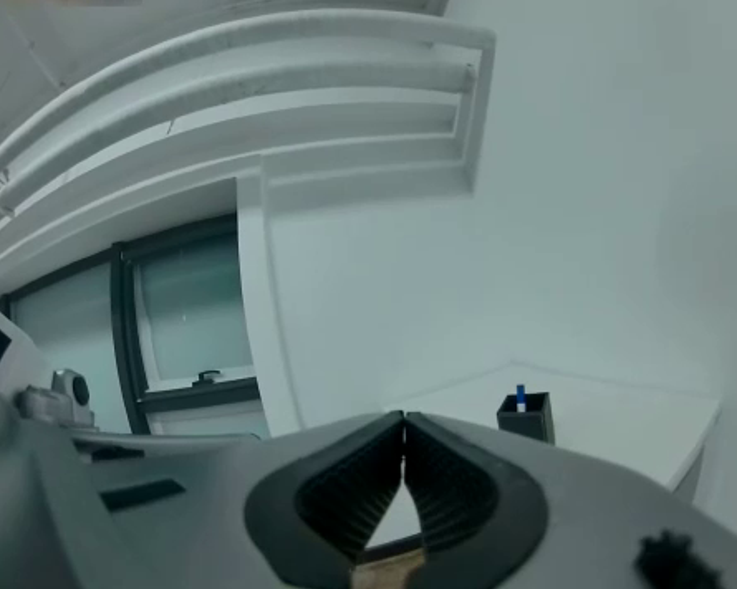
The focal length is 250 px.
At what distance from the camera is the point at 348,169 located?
1079 millimetres

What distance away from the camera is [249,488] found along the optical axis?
0.06m

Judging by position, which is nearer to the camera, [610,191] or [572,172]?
[610,191]

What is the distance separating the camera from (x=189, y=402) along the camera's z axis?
1.17 meters

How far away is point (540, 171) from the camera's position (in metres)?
0.65

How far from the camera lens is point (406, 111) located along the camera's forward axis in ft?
3.49

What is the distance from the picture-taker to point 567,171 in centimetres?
54.8

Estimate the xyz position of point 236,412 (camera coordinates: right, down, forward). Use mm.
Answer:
(-714, 621, 1212)

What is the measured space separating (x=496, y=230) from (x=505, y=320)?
405mm

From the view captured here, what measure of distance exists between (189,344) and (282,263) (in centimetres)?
77.6

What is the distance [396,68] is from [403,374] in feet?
4.11

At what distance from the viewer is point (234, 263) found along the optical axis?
4.208 feet

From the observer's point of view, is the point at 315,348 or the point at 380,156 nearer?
the point at 315,348

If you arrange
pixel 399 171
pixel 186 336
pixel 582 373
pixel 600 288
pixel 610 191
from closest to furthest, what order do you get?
pixel 610 191 < pixel 600 288 < pixel 582 373 < pixel 399 171 < pixel 186 336

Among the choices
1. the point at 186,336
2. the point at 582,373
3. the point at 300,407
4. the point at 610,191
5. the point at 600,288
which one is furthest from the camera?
the point at 186,336

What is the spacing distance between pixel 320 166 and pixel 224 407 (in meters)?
1.30

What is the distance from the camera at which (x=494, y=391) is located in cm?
76.1

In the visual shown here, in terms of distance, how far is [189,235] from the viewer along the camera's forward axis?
1.22 m

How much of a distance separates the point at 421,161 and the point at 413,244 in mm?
443

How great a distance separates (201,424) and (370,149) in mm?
1687

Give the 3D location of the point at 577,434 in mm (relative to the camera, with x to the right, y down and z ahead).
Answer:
(431, 306, 380)

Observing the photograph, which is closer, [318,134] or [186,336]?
[318,134]

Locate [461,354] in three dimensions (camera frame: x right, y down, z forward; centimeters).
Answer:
(38.4, 25.7, 98.4)
